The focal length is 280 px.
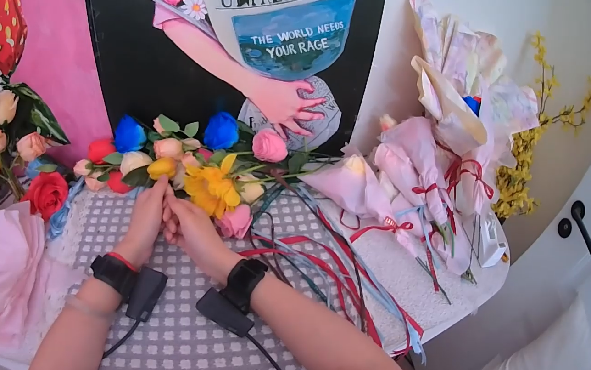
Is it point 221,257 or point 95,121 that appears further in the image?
point 95,121

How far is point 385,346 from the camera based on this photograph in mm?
336

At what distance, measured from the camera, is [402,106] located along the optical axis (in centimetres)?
57.4

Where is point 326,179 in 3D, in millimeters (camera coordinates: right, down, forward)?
(53, -9, 482)

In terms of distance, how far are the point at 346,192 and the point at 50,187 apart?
1.688ft

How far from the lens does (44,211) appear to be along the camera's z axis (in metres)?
0.322

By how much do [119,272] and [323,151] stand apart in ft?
1.429

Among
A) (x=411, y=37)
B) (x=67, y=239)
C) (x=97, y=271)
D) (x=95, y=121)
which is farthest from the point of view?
(x=411, y=37)

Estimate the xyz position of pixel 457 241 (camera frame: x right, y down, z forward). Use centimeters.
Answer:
(30.1, 9.8, 44.4)

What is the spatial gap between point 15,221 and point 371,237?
57.2 centimetres

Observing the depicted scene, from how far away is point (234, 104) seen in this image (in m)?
0.458

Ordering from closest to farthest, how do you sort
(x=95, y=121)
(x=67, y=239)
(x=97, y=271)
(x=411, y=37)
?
(x=97, y=271)
(x=67, y=239)
(x=95, y=121)
(x=411, y=37)

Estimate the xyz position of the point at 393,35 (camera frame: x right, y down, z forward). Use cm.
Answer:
(19.1, -26.5, 44.1)

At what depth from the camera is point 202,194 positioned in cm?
39.8

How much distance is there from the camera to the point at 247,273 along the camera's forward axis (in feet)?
1.016

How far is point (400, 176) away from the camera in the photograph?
0.488 m

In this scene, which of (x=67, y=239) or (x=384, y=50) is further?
(x=384, y=50)

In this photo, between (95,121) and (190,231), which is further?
(95,121)

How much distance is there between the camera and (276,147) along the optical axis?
442mm

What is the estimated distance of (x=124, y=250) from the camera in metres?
0.299

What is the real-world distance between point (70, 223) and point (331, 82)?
20.30 inches

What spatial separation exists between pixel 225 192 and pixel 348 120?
304mm

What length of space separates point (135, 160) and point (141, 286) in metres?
0.213
